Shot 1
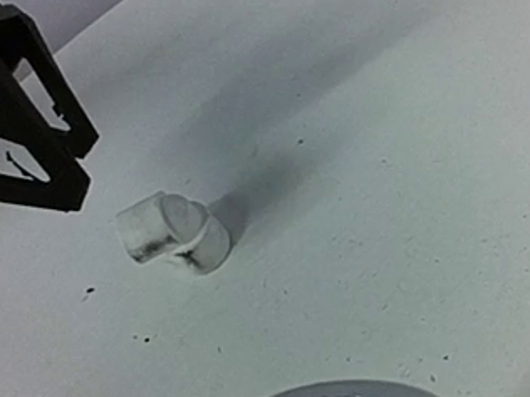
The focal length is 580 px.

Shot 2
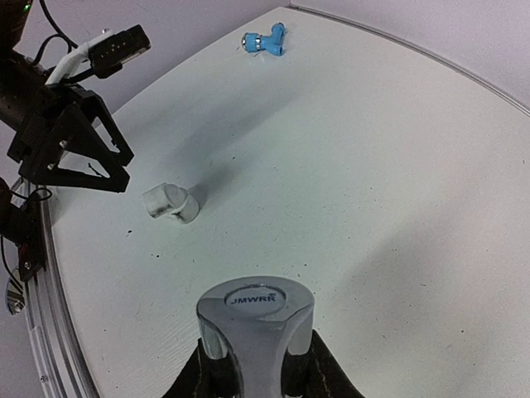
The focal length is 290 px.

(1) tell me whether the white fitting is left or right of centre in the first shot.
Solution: left
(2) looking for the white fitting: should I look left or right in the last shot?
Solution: left
